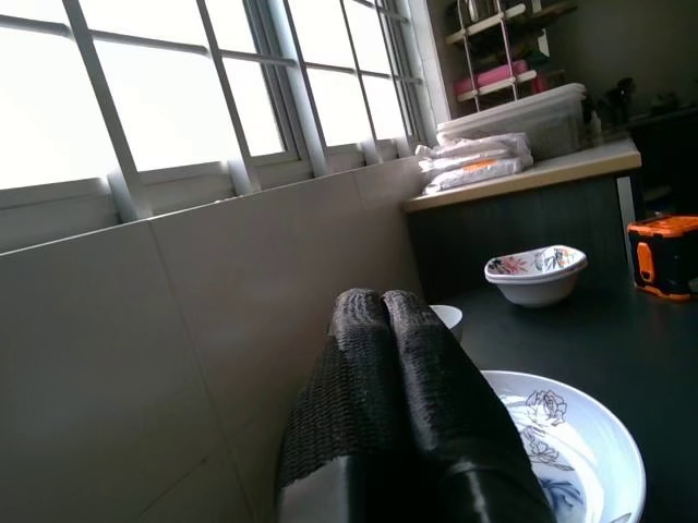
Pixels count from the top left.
In the depth comparison of the spot at x=614, y=449 and the spot at x=474, y=375, the closer one is the spot at x=474, y=375.
Between the spot at x=528, y=92 and the spot at x=426, y=259, the one closer to the camera is the spot at x=426, y=259.
Along the camera's viewing axis, the spot at x=578, y=465 is 289 millimetres out.
